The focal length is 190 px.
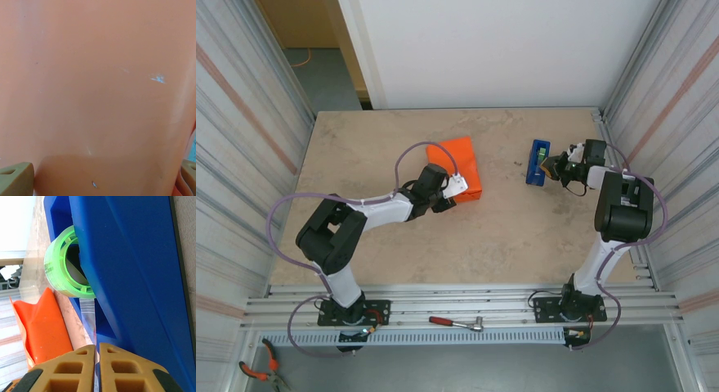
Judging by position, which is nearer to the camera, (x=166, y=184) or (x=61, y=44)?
(x=166, y=184)

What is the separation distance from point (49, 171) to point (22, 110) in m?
0.037

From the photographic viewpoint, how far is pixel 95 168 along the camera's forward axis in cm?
7.6

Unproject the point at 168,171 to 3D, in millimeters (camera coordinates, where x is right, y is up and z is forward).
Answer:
(26, -27, 67)

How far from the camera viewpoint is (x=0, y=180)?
0.072 metres

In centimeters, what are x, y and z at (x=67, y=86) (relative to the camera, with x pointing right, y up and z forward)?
(-1.4, 0.5, 8.8)

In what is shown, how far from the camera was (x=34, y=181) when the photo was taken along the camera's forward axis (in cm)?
9.1

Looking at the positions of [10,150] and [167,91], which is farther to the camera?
[10,150]

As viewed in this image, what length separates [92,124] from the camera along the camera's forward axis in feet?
0.258

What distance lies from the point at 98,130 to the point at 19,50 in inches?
2.73

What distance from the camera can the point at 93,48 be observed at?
0.274ft

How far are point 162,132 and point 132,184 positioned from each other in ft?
0.075

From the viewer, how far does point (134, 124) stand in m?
0.071

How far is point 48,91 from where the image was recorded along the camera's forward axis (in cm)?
9.3

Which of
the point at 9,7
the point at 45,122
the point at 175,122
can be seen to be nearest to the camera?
the point at 175,122

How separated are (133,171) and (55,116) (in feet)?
0.143

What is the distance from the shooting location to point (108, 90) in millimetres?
78

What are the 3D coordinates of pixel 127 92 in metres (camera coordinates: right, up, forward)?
(0.012, 0.002, 0.074)

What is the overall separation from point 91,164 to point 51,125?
2.8 cm

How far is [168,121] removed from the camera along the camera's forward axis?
6.7 centimetres

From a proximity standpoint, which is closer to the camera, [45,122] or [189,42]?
[189,42]

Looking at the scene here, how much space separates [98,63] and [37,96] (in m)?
0.038

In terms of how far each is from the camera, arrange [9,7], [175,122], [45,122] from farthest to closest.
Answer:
[9,7]
[45,122]
[175,122]
